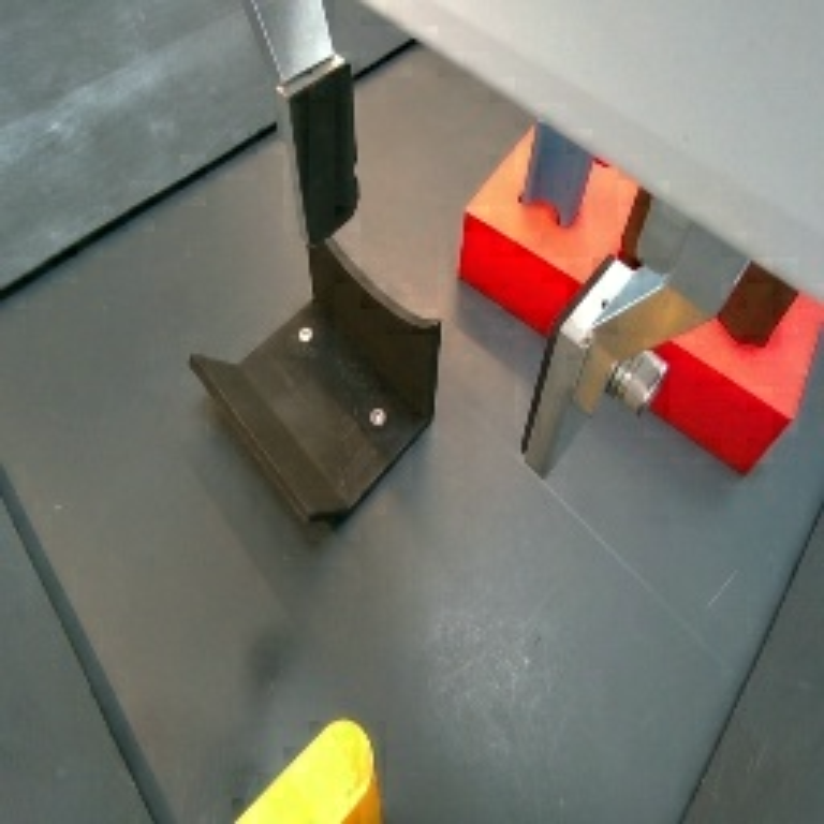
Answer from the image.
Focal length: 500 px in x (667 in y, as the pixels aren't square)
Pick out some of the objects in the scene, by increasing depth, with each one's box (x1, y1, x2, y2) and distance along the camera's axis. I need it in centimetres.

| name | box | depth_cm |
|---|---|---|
| red block | [460, 135, 824, 473] | 31.0 |
| black metal bracket | [190, 241, 441, 521] | 34.7 |
| blue-gray plastic piece | [521, 122, 592, 229] | 34.9 |

